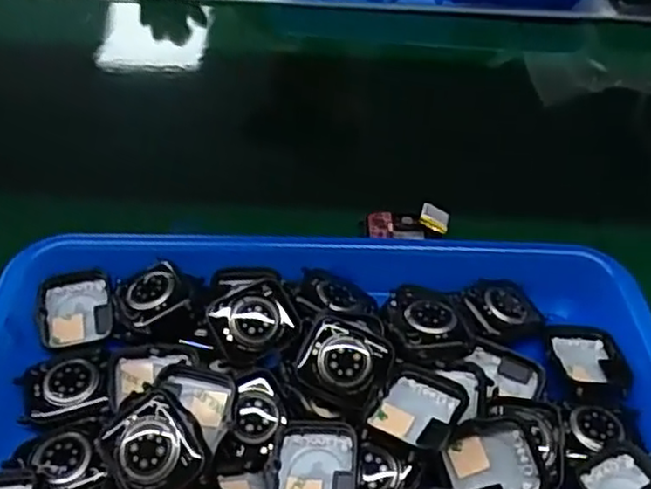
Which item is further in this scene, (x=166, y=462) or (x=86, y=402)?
(x=86, y=402)

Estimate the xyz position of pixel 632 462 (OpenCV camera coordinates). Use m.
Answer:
(0.132, 0.094, 0.295)

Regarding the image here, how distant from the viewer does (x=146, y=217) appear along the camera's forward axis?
4.053 feet

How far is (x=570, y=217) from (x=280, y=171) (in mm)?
1257

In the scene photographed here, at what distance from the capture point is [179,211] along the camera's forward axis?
124.4 centimetres

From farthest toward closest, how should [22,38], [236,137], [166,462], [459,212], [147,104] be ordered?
1. [459,212]
2. [236,137]
3. [147,104]
4. [22,38]
5. [166,462]

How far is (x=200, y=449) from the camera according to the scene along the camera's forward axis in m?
0.266

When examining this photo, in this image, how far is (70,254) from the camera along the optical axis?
0.361 meters

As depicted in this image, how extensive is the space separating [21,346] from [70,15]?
2.272 feet

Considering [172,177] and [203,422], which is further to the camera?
[172,177]

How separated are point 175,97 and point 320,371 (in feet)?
3.017

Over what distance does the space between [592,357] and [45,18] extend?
825mm

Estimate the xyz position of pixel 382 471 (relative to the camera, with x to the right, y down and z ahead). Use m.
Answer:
(0.024, 0.094, 0.285)

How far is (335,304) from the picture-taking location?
13.49 inches

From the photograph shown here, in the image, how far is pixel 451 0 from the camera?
0.685 meters

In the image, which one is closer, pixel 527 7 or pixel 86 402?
pixel 86 402

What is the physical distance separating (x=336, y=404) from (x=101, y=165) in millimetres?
928

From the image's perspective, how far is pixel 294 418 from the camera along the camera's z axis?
0.302 m

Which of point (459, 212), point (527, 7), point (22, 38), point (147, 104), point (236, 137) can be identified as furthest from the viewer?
point (459, 212)

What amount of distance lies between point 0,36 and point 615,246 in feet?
6.178

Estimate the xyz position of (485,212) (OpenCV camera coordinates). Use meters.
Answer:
(0.521, -0.104, 2.235)

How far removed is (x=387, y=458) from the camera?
28.8 cm

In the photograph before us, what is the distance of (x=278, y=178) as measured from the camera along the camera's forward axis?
53.61 inches
